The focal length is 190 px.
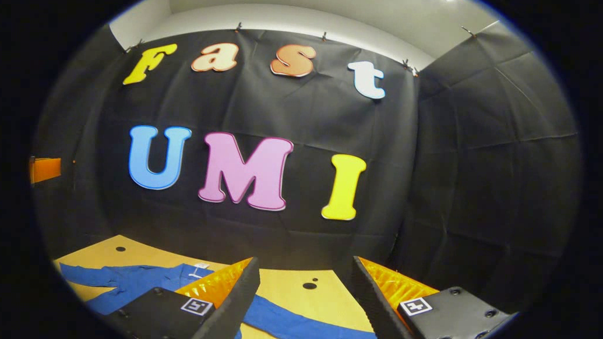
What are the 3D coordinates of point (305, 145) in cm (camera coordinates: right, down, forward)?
(1.6, -10.6, 73.0)

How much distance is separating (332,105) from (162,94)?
2.602 feet

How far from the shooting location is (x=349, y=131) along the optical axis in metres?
0.77

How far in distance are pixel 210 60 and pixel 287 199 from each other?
2.724ft

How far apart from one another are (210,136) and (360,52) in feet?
3.06

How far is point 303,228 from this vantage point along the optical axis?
724 millimetres

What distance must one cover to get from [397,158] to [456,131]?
332mm

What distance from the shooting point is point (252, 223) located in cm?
69.1

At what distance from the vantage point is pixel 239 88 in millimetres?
684

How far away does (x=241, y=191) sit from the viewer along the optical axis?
0.68m

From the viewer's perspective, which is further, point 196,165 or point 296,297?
point 196,165

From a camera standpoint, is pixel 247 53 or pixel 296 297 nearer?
pixel 296 297

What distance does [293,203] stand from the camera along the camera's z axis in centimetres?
71.9

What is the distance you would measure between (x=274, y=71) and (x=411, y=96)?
730 millimetres

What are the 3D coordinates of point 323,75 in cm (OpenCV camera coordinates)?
(10.1, -49.6, 76.0)

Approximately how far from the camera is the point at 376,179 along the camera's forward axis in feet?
2.57

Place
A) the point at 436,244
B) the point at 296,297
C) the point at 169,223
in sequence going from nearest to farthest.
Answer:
the point at 296,297 < the point at 436,244 < the point at 169,223

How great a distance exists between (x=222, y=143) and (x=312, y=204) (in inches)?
17.64

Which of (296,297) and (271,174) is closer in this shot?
(296,297)

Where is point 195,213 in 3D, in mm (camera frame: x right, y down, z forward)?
(-432, 196, 652)

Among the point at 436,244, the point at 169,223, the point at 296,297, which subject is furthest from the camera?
the point at 169,223

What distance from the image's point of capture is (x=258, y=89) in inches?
27.62

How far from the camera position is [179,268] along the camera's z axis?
0.51 meters
